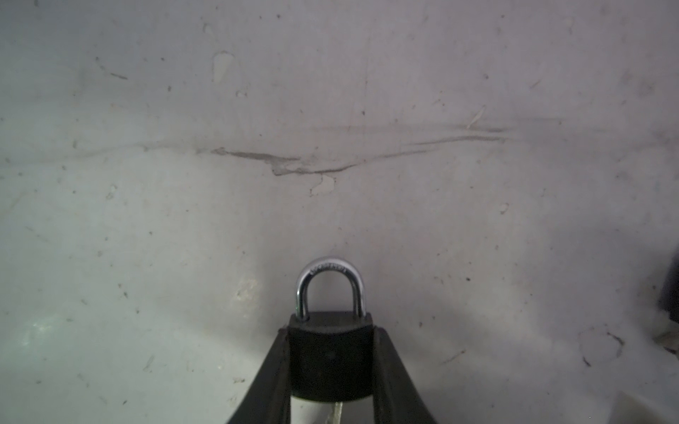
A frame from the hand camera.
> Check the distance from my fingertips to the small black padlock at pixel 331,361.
1.1 centimetres
